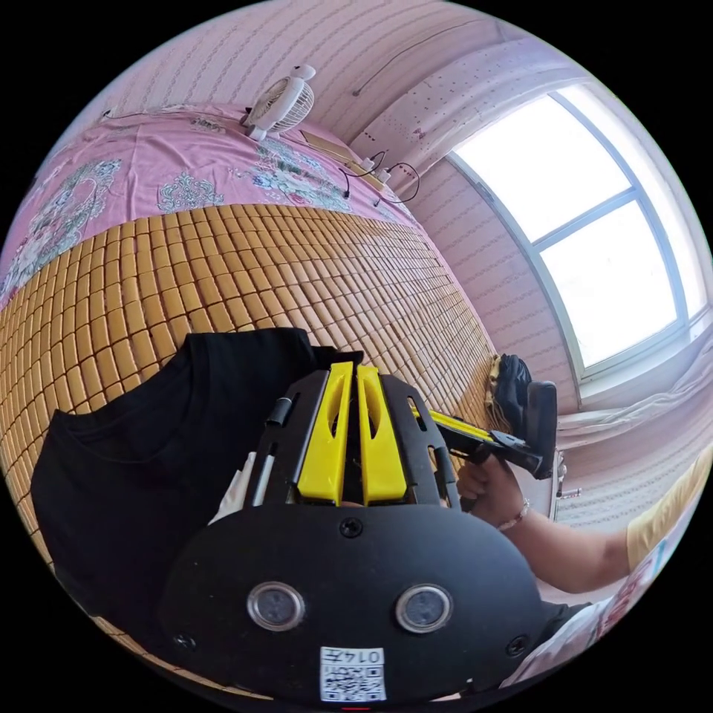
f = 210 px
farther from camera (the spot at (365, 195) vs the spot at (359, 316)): The spot at (365, 195)
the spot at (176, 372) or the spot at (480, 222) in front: The spot at (176, 372)
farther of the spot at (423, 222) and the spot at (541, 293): The spot at (423, 222)
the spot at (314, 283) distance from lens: 29 centimeters
